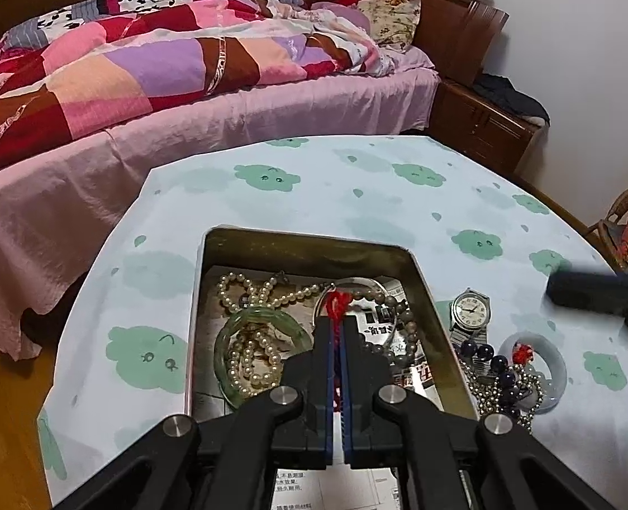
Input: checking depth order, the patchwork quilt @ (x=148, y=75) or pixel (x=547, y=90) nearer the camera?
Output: The patchwork quilt @ (x=148, y=75).
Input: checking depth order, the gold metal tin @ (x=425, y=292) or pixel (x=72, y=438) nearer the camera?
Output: Pixel (x=72, y=438).
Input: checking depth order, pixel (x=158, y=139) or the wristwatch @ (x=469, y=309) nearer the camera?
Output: The wristwatch @ (x=469, y=309).
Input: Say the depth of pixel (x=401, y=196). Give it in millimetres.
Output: 369mm.
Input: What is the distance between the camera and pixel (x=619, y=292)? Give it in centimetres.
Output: 10.5cm.
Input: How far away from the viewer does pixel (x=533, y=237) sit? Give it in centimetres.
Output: 36.9cm.
